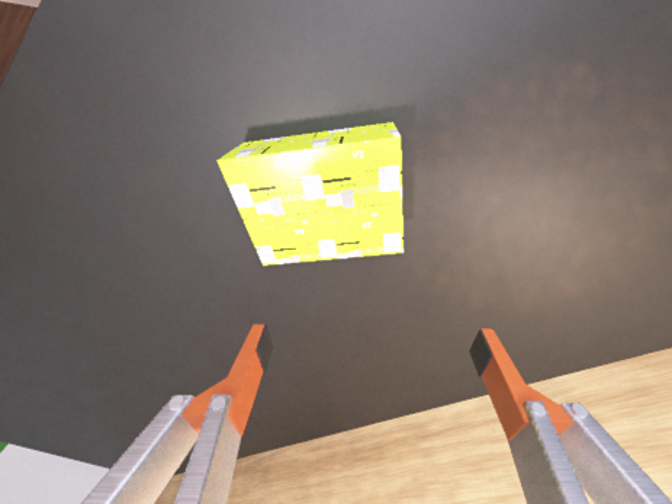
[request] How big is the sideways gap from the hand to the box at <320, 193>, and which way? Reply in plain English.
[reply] Centering the tool tip on the box at <320, 193> calls for a sideways translation of 38 millimetres left.
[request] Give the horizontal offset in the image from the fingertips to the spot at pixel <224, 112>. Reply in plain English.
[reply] The left/right gap between the gripper fingers and the spot at pixel <224, 112> measures 121 millimetres left.
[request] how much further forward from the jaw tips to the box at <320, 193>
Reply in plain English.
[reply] The fingertips would come level with the box at <320, 193> after a forward move of 110 millimetres.
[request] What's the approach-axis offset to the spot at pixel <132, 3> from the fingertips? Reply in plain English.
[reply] Counting only the direction the gripper points, the spot at pixel <132, 3> is ahead of the jaw tips by 165 millimetres.
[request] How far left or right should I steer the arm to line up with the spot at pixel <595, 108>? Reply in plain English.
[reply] Compared with the fingertips, the spot at pixel <595, 108> sits off to the side by 187 millimetres right.
